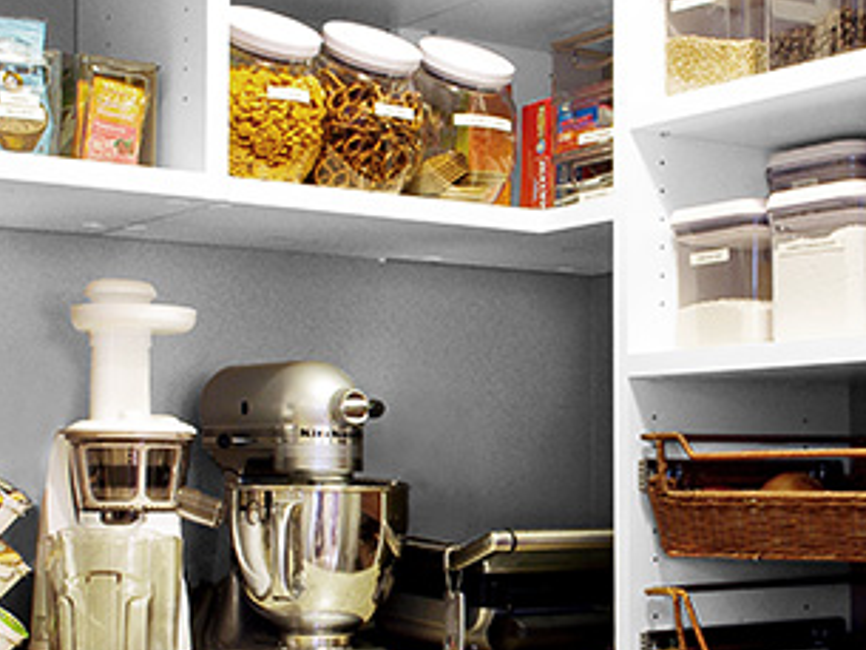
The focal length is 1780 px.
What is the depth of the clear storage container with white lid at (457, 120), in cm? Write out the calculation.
Endpoints: (469, 43), (462, 202)
Actual size ≈ 21.1 cm
Apparent size = √((469 - 462)² + (202 - 43)²) = 159 px
Distance = focal length × actual size / apparent size = 1780 × 21.1 / 159 = 236.2 cm
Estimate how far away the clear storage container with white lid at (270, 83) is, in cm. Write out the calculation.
Endpoints: (275, 12), (275, 182)
Actual size ≈ 20.4 cm
Apparent size = 182 - 12 = 170 px
Distance = focal length × actual size / apparent size = 1780 × 20.4 / 170 = 213.6 cm
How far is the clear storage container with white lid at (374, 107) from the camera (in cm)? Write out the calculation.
Endpoints: (374, 26), (365, 190)
Actual size ≈ 20.6 cm
Apparent size = √((374 - 365)² + (190 - 26)²) = 164 px
Distance = focal length × actual size / apparent size = 1780 × 20.6 / 164 = 223.6 cm
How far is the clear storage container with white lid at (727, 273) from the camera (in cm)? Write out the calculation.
Endpoints: (722, 202), (722, 347)
Actual size ≈ 17.5 cm
Apparent size = 347 - 202 = 145 px
Distance = focal length × actual size / apparent size = 1780 × 17.5 / 145 = 214.8 cm
